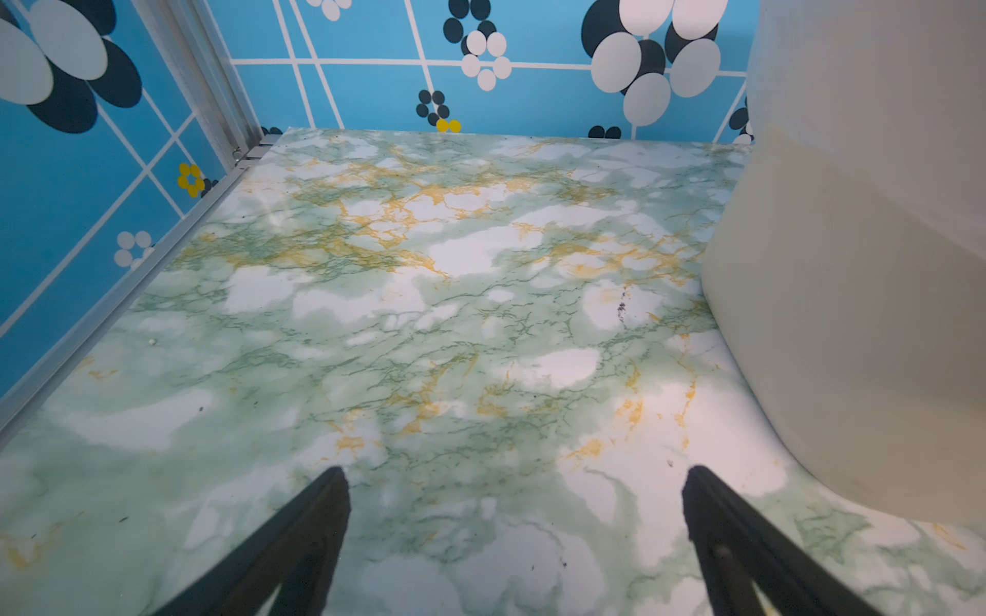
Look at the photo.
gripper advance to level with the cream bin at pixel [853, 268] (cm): 6.0
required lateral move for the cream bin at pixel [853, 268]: right
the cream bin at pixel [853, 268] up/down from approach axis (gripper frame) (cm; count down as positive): -3.5
